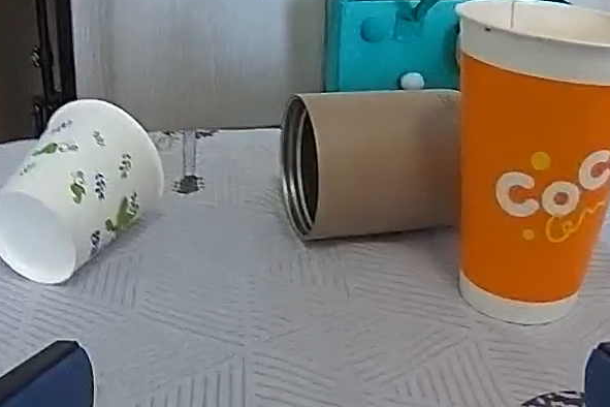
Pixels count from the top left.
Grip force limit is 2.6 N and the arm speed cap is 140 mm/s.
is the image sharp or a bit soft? It's a bit soft, with fine detail smeared.
What distance separates the brown tumbler @ (368, 176) from the grey patterned cloth @ (321, 357) (m)? Leave out the unit. 0.100
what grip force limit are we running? The grip force limit is 2.6 N.
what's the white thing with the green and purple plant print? It's a paper cup lying on its side.
Verify: width of the white leaf-print cup @ (73, 191) > 0.04 m? yes
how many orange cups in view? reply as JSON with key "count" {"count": 1}
